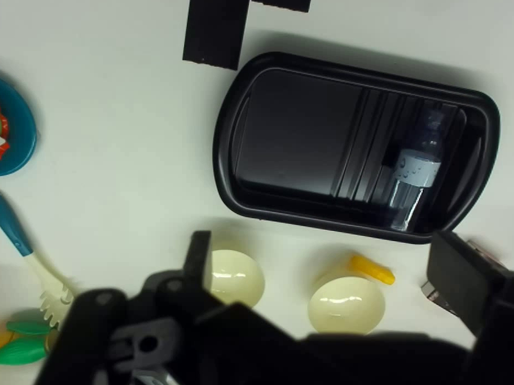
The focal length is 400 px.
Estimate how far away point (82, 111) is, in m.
0.372
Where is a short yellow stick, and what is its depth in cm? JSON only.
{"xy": [371, 269], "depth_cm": 43.3}
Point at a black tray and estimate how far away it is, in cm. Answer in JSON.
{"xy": [296, 130], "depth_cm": 37.2}
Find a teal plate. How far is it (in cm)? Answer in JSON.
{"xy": [25, 128], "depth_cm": 36.5}
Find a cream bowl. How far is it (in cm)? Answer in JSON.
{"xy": [346, 305], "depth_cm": 43.4}
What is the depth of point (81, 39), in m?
0.347
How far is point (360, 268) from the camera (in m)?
0.435
